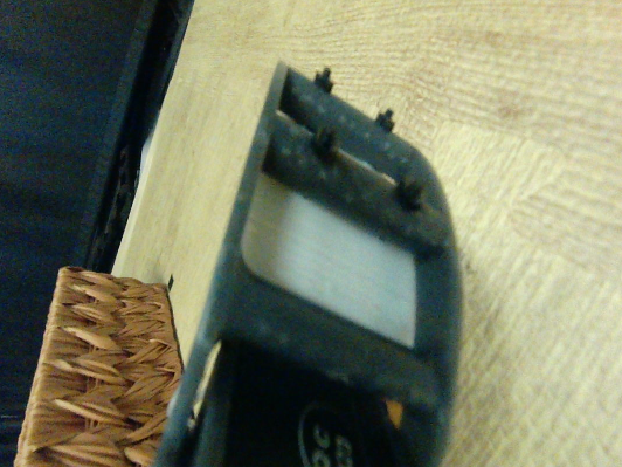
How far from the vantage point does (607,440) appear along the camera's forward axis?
0.07m

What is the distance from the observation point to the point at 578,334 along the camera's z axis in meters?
0.07

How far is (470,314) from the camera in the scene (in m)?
0.09

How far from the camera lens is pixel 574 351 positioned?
7.5cm

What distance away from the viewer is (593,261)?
0.250 feet

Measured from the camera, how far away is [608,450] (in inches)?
2.62

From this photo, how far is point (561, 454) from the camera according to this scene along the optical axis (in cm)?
7.1

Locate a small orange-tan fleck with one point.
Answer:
(393,410)

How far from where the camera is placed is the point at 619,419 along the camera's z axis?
67 millimetres
